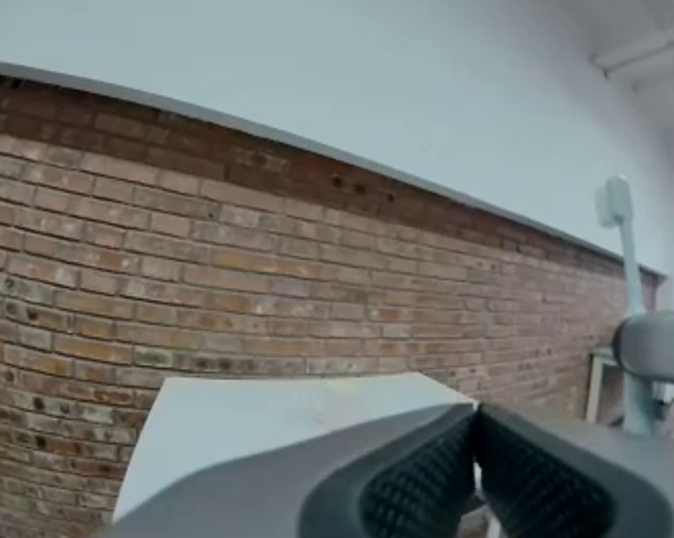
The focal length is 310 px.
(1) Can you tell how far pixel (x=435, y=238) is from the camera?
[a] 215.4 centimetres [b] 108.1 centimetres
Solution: b
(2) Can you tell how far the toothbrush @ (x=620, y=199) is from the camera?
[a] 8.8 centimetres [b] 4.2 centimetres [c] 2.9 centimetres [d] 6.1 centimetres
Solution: a
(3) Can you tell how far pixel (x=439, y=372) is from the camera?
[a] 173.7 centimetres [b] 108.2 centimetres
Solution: b
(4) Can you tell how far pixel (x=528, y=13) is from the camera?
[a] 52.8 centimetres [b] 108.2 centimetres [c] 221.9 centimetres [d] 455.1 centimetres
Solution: b
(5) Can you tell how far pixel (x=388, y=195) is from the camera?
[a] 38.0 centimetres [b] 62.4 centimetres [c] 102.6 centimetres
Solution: c
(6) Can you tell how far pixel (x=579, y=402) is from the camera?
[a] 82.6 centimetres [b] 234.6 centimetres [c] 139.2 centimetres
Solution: c
